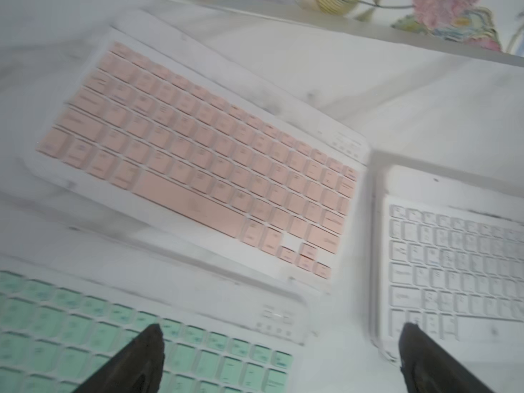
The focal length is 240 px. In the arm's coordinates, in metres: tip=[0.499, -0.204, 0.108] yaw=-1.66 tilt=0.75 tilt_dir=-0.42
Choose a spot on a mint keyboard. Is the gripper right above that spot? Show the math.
Mint keyboard: pixel (32, 334)
Spot straight below the gripper: (248, 302)
Error right in the picture ≈ -0.132 m
Error up in the picture ≈ -0.013 m
Picture right, in the arm's axes = (cos(yaw), sin(yaw)) = (cos(-1.66), sin(-1.66)) = (-0.089, -0.996)
Picture up, in the arm's axes = (-sin(yaw), cos(yaw)) = (0.996, -0.089)
Move = error right × picture right + error up × picture up = -0.132 × (-0.089, -0.996) + (-0.013) × (0.996, -0.089) = (-0.001, 0.133) m
Target = tip + move = (0.499, -0.204) + (-0.001, 0.133) = (0.498, -0.071) m
Distance to move = √((-0.001)² + 0.133²) = 0.133 m
Lined up (within 0.02 m)? 0.133 ≥ 0.02, so no
